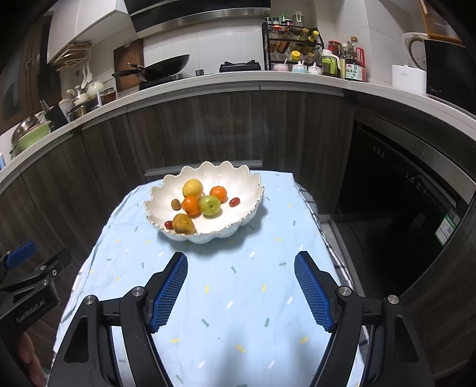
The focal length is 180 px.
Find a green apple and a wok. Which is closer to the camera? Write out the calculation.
Green apple: at (208, 203), depth ≈ 41.0 cm
Wok: at (171, 66), depth ≈ 70.2 cm
Comparison: 41.0 < 70.2
Closer to the camera: green apple
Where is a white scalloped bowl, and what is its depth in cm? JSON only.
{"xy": [242, 184], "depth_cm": 48.8}
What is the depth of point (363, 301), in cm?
6.6
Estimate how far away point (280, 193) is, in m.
0.484
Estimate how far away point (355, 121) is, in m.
0.586
